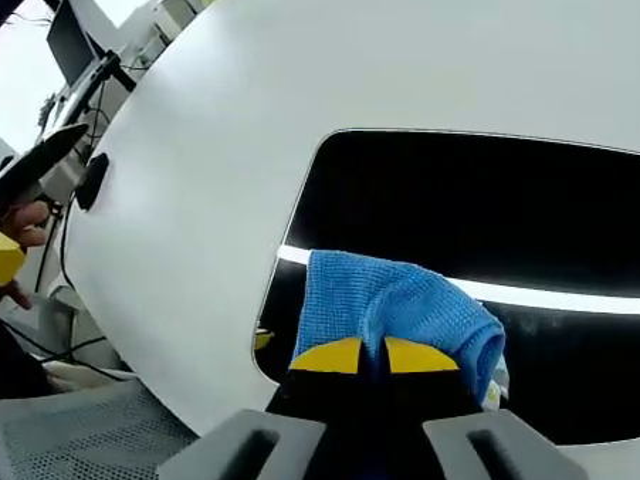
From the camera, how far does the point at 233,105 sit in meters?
0.28

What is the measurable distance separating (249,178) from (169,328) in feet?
0.44

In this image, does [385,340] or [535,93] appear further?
[535,93]

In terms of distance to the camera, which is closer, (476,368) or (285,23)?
(476,368)

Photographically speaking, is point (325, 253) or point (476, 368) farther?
point (325, 253)

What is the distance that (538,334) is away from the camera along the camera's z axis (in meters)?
0.10

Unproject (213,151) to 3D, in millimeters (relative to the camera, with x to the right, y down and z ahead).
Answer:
(-101, -80, 259)

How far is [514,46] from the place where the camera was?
0.16 metres

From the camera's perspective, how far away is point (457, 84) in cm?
17.1

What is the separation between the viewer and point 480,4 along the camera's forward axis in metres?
0.19

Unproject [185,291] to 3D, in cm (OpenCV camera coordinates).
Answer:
(-10.2, 4.1, 20.9)

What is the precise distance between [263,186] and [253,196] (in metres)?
0.01

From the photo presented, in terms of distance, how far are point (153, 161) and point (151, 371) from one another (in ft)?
0.78

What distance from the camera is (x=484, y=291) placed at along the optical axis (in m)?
0.12

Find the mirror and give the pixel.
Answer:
(511, 216)

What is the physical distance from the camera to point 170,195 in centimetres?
26.4

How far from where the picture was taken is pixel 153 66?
0.57 meters

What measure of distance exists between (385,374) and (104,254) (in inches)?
13.94
